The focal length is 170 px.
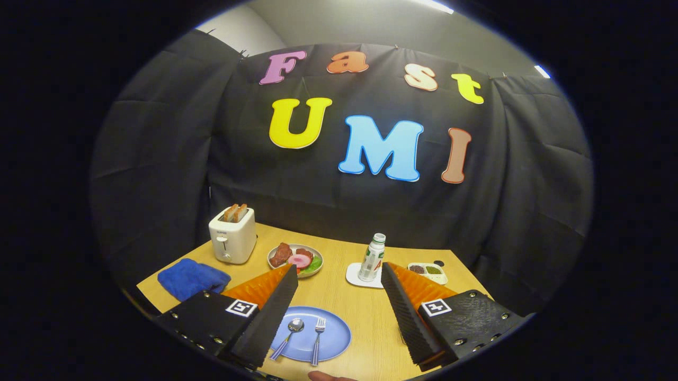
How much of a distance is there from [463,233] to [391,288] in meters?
0.801

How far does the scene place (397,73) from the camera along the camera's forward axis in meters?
0.572

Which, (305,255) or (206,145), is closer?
(305,255)

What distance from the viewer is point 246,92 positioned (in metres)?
0.672

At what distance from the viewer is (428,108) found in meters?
0.594

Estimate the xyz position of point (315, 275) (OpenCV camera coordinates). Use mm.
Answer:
(-86, 276, 478)

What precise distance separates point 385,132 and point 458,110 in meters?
0.402

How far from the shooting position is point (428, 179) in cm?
65.9

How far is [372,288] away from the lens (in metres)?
0.441

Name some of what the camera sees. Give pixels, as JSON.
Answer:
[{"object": "plate", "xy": [339, 334]}]

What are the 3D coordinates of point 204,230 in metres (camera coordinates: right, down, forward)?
(-0.897, 0.249, 0.838)

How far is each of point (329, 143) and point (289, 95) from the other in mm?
357

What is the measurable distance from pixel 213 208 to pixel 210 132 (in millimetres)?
534

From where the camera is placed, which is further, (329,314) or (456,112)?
(456,112)

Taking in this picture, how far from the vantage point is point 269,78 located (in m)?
0.642

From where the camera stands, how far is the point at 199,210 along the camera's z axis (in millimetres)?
791

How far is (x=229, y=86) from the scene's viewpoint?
26.48 inches

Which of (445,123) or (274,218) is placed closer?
(445,123)
